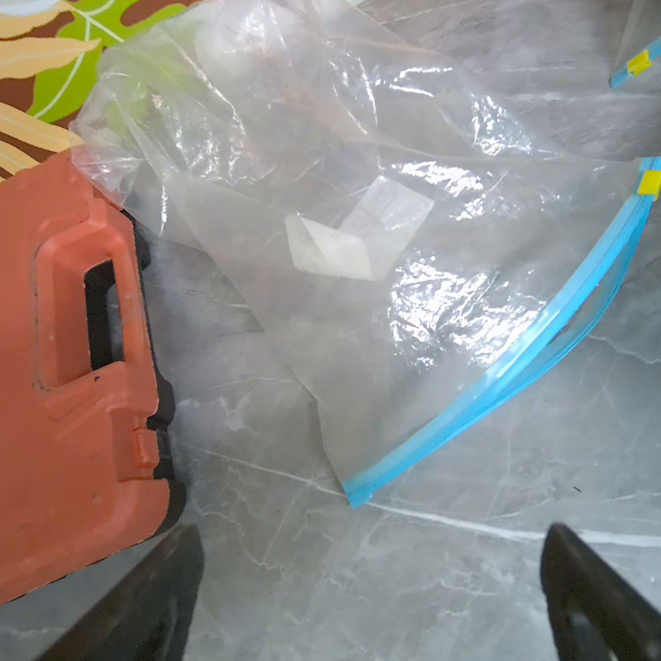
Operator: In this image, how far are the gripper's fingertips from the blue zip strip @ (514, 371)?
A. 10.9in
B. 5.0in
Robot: B.
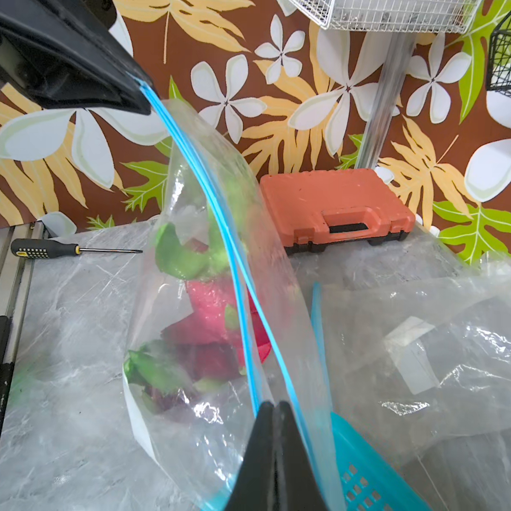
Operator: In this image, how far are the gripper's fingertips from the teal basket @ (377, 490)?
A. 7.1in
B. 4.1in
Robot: A.
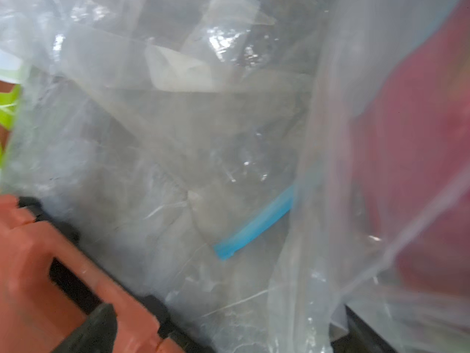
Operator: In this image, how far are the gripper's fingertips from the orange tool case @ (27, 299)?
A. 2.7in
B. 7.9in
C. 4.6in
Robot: B.
